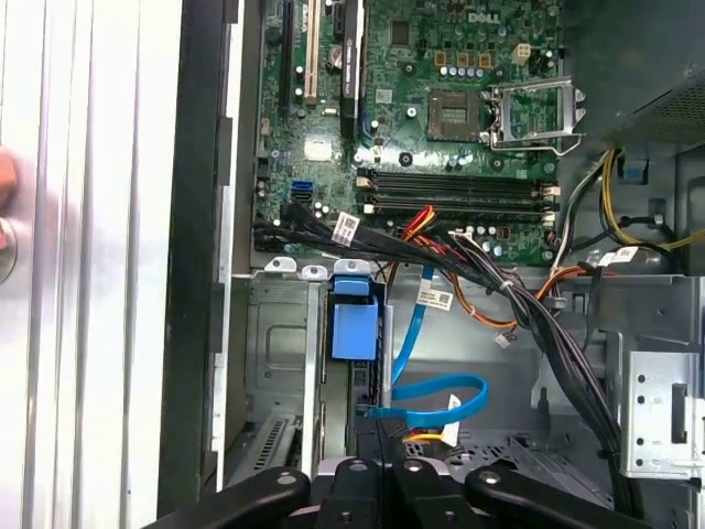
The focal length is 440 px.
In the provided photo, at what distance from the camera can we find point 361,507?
95 millimetres

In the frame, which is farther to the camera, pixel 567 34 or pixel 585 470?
pixel 567 34

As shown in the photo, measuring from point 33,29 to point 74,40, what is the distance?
3.4cm

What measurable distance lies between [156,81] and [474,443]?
0.41 meters

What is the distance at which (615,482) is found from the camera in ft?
0.76

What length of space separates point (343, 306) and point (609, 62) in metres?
0.26

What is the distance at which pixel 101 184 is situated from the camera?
36.9cm

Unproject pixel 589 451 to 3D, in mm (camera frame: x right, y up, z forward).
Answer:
(167, -126, 300)

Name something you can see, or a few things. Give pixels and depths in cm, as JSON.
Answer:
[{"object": "blue carrier handle", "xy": [355, 320], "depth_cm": 21.1}]

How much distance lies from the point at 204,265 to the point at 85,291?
9.36 inches

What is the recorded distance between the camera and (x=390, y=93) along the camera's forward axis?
1.174 feet

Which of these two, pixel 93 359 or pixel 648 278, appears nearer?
pixel 648 278

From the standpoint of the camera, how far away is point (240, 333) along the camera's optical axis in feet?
1.09

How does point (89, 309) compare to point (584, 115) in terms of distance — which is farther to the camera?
point (89, 309)

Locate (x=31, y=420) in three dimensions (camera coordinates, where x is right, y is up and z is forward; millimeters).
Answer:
(-268, -127, 364)

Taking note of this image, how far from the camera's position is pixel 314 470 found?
21.3cm

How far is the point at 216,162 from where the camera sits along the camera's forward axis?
19.6cm

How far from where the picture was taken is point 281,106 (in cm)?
35.3
